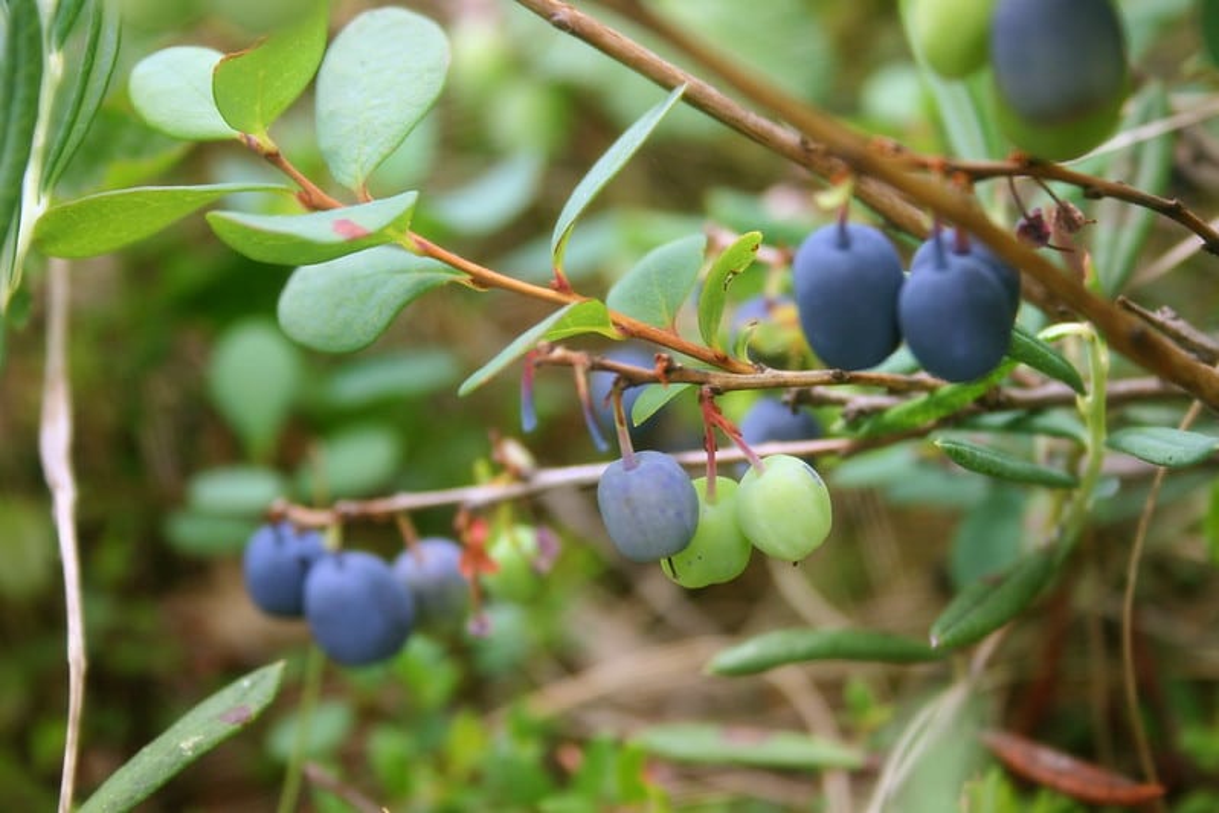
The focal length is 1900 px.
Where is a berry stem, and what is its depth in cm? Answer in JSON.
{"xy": [621, 427], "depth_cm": 16.2}
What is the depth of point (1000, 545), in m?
0.234
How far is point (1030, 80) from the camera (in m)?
0.129
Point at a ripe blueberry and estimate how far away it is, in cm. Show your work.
Pixel: (849, 295)
Opposite edges: (841, 223), (856, 368)
Apparent size = sqrt((856 - 841)^2 + (368 - 223)^2) = 146 px
Physical size ≈ 1.2 cm
Depth = focal length * physical size / apparent size = 1900 * 1.2 / 146 = 15.6 cm
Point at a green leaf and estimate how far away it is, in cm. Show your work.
Pixel: (125, 217)
Opposite edges: (34, 238), (290, 189)
Apparent size = sqrt((290 - 34)^2 + (238 - 189)^2) = 261 px
Physical size ≈ 2.2 cm
Depth = focal length * physical size / apparent size = 1900 * 2.2 / 261 = 16.0 cm
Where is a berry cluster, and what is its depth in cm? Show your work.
Pixel: (719, 508)
Opposite edges: (606, 530), (823, 484)
Apparent size = sqrt((823 - 606)^2 + (530 - 484)^2) = 222 px
Physical size ≈ 1.8 cm
Depth = focal length * physical size / apparent size = 1900 * 1.8 / 222 = 15.4 cm
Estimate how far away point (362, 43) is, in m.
0.173
